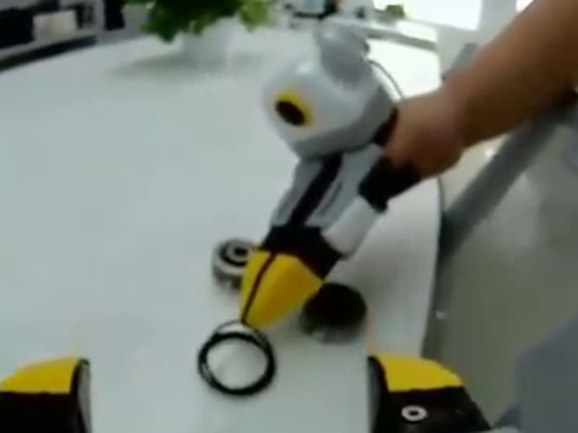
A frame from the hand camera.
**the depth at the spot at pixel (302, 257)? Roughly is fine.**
Approx. 21 centimetres.

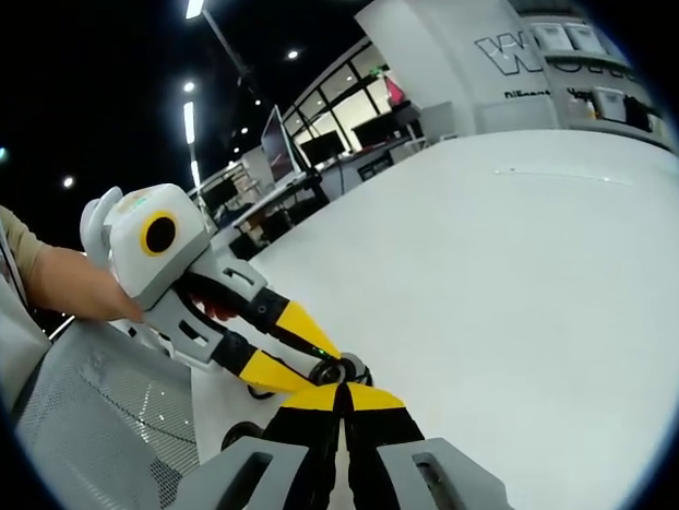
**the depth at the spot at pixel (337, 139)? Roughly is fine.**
Approx. 241 centimetres.

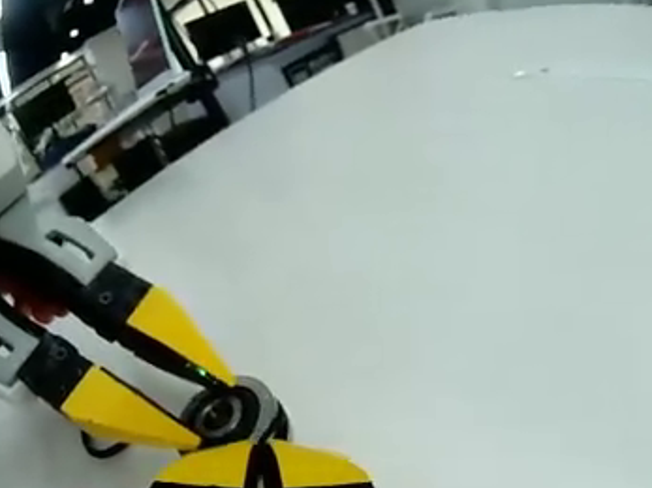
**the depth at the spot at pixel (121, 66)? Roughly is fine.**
Approx. 357 centimetres.

